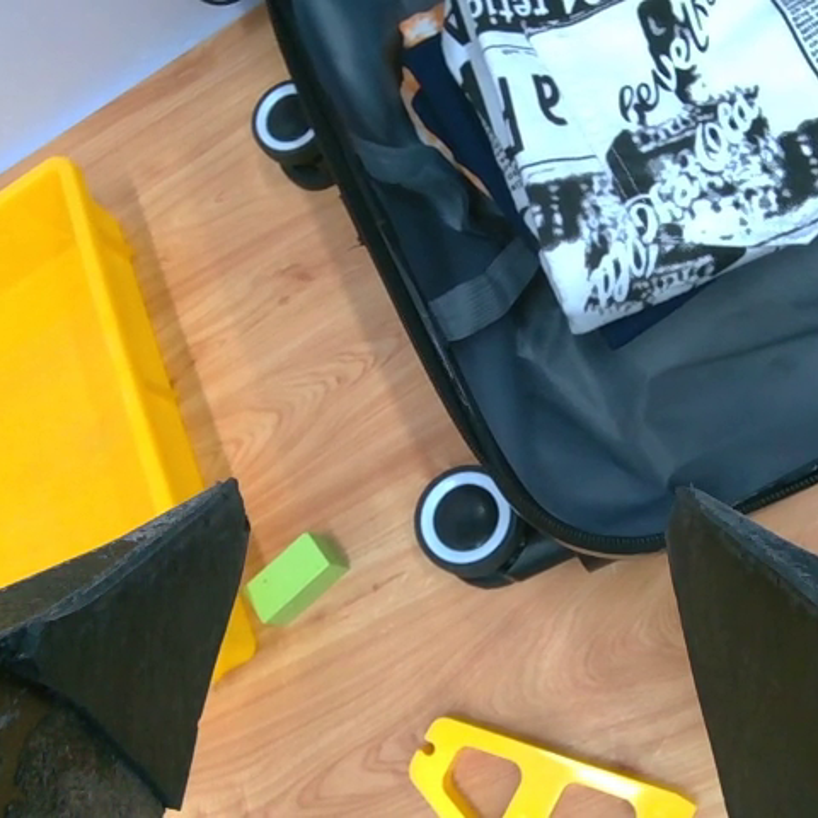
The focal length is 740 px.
(1) If the gripper were directly over the black wheel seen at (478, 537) but should be over the small green block seen at (307, 570), which way should it shift to correct the error, left or right?
Solution: left
(2) An arrow in the image starts at the black wheel and ends at the small green block seen at (307, 570). Ignoring vertical movement, which way does it point, right or left?
Solution: left
